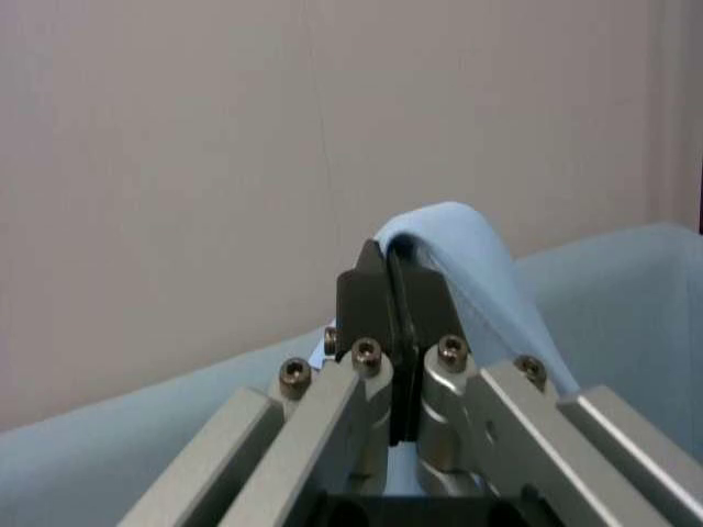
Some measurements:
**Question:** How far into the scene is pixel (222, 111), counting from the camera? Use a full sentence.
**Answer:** Seen from the camera, pixel (222, 111) lies at a depth of 24.2 in.

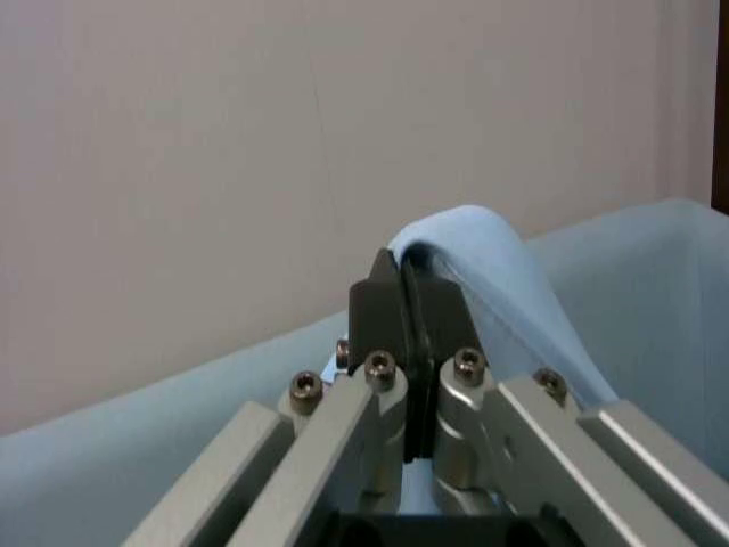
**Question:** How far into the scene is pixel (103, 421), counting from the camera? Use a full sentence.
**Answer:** Seen from the camera, pixel (103, 421) lies at a depth of 21.7 in.

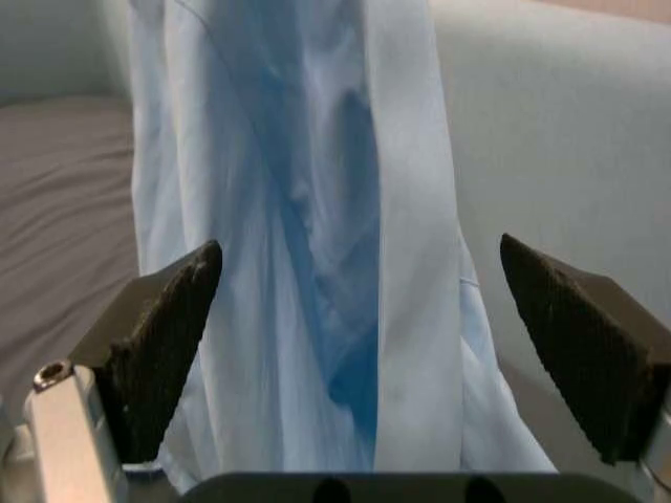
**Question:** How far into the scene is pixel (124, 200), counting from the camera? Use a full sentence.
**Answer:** Seen from the camera, pixel (124, 200) lies at a depth of 25.5 in.

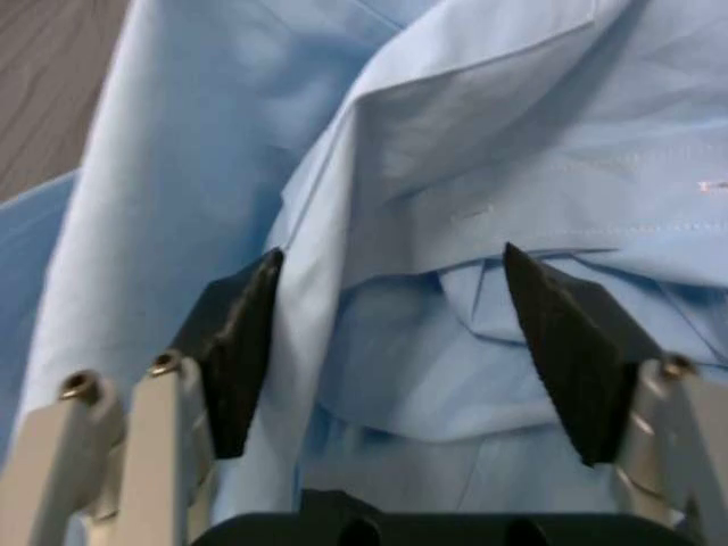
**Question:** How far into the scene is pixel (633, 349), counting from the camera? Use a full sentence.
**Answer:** Seen from the camera, pixel (633, 349) lies at a depth of 3.5 in.

